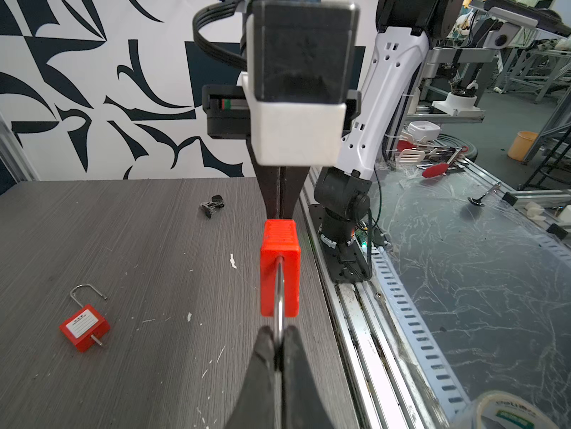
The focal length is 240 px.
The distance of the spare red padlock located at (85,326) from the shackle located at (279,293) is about 35.3 cm.
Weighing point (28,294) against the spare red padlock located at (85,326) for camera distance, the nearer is the spare red padlock located at (85,326).
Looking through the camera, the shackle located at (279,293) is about 10.3 cm away.
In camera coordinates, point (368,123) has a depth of 34.8 cm.
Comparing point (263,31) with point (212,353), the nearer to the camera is point (263,31).
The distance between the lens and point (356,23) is 6.4 cm.
